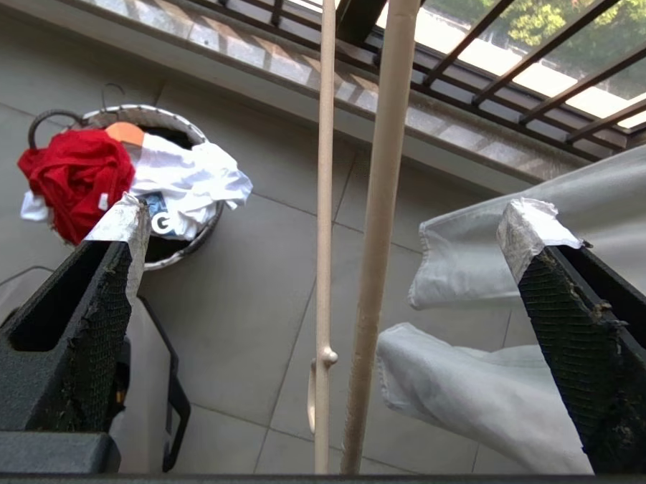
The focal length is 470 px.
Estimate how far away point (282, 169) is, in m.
1.34
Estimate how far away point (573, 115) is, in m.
1.10
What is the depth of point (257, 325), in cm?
129.4
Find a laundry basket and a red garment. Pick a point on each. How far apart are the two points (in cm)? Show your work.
Laundry basket: at (168, 250), depth ≈ 98.0 cm
Red garment: at (82, 167), depth ≈ 89.2 cm
Gap in the image plane ≈ 21.5 cm
Depth gap = 98.0 - 89.2 = 8.8 cm
Total distance = sqrt(gap in the image plane^2 + depth gap^2) = sqrt(21.5^2 + 8.8^2) = 23.2 cm
